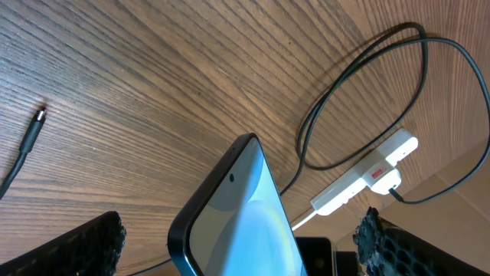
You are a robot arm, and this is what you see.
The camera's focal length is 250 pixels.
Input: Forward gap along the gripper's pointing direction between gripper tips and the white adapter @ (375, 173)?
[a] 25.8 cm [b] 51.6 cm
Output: [a]
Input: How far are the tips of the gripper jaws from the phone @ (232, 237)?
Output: 0.6 cm
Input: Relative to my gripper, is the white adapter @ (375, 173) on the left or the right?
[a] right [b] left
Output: [a]
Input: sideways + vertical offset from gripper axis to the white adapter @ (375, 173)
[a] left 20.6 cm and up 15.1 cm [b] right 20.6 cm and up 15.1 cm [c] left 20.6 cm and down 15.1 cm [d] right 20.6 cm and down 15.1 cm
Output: [d]
